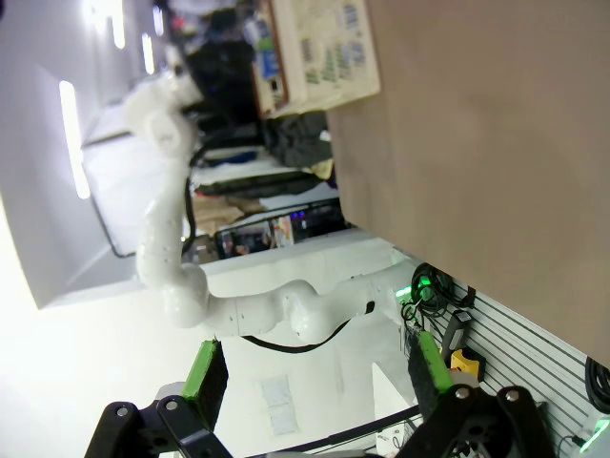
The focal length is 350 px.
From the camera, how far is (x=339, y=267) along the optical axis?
196.0 cm

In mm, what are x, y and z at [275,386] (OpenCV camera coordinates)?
(-157, 870, 1814)

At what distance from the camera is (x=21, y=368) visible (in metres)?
1.424

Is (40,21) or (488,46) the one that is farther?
(40,21)

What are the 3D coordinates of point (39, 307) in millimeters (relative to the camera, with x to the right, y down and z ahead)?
(-1399, 402, 1429)

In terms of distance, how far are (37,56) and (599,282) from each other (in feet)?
8.381

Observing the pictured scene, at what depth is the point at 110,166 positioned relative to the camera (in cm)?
186.6

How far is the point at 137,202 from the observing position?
1977 millimetres

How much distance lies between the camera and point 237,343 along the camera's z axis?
170.8 cm

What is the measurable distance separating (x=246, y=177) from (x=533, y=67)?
1.510 m

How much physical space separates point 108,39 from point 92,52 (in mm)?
118

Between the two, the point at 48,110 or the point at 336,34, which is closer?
the point at 336,34

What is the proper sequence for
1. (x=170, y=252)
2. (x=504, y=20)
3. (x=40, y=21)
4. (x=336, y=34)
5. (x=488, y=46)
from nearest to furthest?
1. (x=504, y=20)
2. (x=488, y=46)
3. (x=336, y=34)
4. (x=170, y=252)
5. (x=40, y=21)

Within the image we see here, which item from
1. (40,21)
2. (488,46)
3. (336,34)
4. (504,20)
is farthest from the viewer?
(40,21)

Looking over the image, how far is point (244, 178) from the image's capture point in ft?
5.599

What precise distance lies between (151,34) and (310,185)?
52.38 inches

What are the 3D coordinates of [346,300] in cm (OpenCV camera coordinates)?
(11.6, 18.6, 93.0)

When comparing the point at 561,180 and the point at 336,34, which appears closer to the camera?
the point at 561,180

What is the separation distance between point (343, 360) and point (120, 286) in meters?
1.281

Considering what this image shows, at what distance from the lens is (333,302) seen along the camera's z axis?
0.913m

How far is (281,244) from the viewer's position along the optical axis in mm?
2536

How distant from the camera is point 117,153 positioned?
1856mm

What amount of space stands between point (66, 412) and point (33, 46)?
225.0cm
